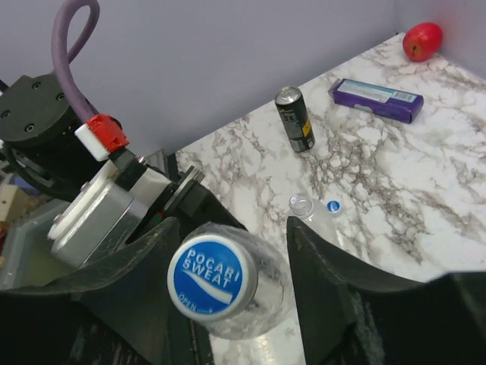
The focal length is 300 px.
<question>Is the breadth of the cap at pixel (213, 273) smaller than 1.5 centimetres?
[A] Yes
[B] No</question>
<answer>B</answer>
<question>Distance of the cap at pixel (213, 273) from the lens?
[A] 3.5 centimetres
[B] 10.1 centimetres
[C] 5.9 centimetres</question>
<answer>B</answer>
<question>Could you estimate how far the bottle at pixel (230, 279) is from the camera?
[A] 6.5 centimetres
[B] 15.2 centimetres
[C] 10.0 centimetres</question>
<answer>C</answer>
